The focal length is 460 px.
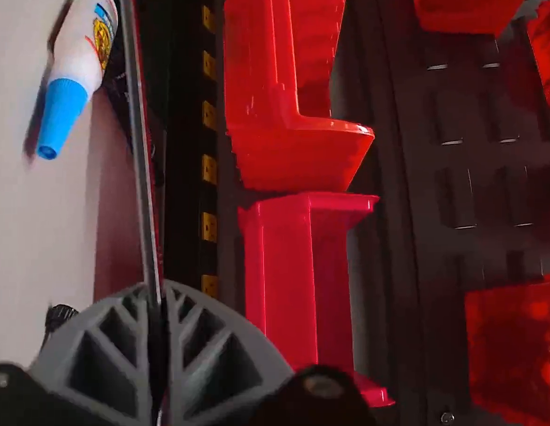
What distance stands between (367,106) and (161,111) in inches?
7.92

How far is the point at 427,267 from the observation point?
397 mm

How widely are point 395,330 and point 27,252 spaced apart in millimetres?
300

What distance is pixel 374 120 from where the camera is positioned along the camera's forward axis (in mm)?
425

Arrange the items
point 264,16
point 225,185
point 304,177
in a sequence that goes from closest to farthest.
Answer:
point 264,16
point 304,177
point 225,185

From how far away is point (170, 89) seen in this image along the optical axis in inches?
19.55

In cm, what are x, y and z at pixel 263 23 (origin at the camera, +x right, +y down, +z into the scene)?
(-0.3, -9.8, 23.3)

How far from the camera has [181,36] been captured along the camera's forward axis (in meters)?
0.505

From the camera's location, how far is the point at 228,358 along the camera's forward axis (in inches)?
3.69

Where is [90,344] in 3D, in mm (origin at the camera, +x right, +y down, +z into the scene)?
(-36, 27, 88)

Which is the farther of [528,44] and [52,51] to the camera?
[528,44]

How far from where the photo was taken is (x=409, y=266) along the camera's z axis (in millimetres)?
398

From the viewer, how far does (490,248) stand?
1.314 ft

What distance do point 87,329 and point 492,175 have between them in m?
0.398

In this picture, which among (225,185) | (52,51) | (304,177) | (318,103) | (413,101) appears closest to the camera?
(52,51)

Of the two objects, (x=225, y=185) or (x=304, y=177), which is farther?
(x=225, y=185)

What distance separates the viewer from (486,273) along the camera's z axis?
0.396 m

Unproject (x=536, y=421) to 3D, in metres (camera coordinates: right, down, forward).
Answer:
(0.148, 0.116, 0.263)

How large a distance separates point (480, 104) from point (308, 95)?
163mm

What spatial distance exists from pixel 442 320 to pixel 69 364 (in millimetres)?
358

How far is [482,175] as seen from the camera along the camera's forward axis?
41.3cm

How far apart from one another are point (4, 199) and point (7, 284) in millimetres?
33

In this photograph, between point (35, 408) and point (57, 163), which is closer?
point (35, 408)
